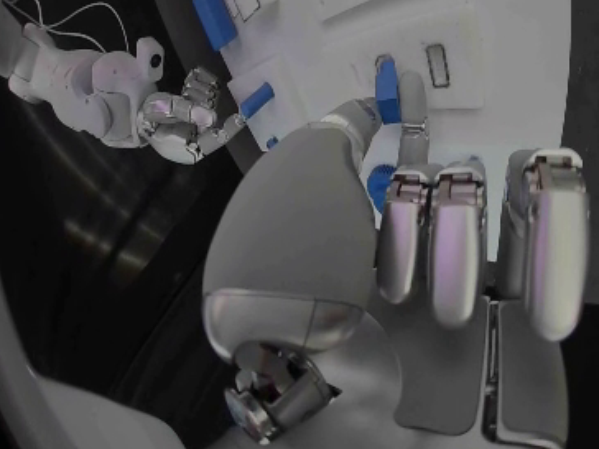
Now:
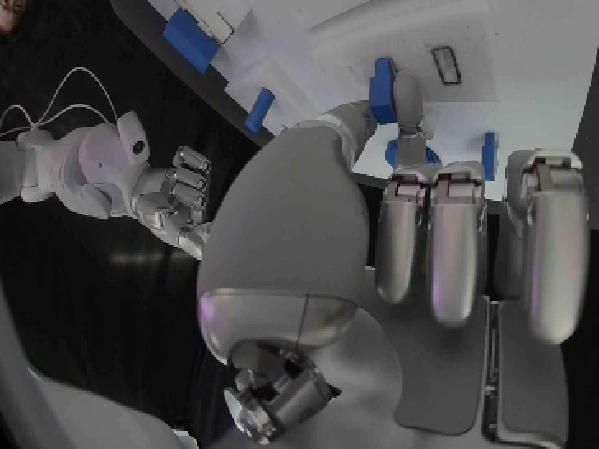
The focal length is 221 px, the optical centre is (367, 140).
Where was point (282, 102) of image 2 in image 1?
[278, 102]
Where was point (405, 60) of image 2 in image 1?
[403, 58]
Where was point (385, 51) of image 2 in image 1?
[386, 49]
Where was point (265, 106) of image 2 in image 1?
[260, 101]
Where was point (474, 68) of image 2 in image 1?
[461, 68]
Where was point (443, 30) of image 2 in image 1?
[437, 31]
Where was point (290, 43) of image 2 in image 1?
[303, 40]
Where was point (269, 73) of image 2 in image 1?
[275, 68]
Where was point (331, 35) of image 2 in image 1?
[341, 34]
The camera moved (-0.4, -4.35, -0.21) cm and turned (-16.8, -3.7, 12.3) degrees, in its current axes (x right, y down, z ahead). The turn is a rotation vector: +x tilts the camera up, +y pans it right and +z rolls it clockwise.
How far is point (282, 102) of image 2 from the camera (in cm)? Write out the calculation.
Match in image 1: (278, 102)
Lens distortion: too large to triangulate
Depth ≈ 20.9 cm
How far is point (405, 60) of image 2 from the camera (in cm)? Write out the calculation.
Match in image 1: (403, 58)
Lens distortion: too large to triangulate
Depth ≈ 10.8 cm
